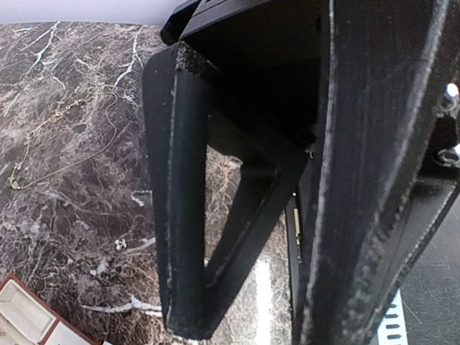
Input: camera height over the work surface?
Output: 0.255 metres
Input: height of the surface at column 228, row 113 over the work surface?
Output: 0.195 metres
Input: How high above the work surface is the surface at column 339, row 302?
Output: 0.213 metres
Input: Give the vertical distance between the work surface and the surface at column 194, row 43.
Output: 0.212 metres
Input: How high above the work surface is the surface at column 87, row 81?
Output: 0.000 metres
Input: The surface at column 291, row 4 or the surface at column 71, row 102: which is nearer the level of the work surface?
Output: The surface at column 71, row 102
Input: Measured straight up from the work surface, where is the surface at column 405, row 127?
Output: 0.234 metres
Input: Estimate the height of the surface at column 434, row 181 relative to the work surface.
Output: 0.212 metres
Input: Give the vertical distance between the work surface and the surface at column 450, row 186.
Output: 0.214 metres
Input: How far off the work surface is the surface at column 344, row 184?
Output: 0.223 metres
